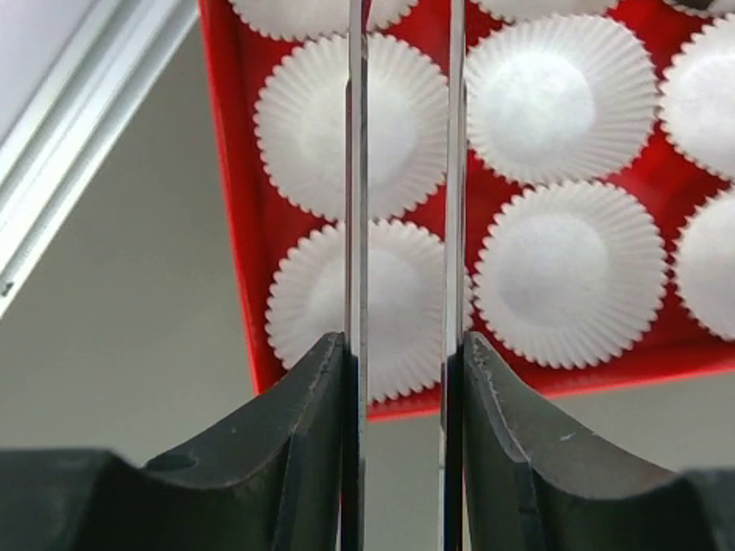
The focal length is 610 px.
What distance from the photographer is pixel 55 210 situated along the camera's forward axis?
0.892 feet

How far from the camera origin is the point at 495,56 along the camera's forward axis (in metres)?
0.231

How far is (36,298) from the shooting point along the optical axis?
27.2 centimetres

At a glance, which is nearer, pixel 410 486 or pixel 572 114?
pixel 572 114

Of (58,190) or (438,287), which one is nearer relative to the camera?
(438,287)

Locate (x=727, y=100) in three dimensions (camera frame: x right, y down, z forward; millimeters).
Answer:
(146, -71, 236)

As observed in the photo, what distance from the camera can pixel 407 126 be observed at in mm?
244

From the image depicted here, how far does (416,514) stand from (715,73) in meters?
0.223

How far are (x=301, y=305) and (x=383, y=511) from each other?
9.9 cm

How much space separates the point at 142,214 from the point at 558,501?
0.837 ft

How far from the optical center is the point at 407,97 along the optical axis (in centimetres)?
24.2

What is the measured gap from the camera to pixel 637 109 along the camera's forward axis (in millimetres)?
228

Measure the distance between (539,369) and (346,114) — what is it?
12.8 centimetres

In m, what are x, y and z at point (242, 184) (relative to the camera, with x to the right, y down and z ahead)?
(-0.045, -0.033, 0.223)

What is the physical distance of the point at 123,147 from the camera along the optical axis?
0.268 m

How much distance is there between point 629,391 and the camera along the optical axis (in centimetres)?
26.1

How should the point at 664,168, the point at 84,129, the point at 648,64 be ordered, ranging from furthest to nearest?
the point at 84,129
the point at 664,168
the point at 648,64

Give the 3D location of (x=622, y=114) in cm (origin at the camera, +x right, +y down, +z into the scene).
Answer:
(9.8, -6.2, 22.9)

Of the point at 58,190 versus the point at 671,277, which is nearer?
the point at 671,277

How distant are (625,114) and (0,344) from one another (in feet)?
0.917

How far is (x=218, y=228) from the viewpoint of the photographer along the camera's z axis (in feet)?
0.878

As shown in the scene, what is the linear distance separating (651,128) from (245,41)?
17.6 centimetres

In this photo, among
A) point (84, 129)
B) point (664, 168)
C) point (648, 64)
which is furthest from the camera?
point (84, 129)
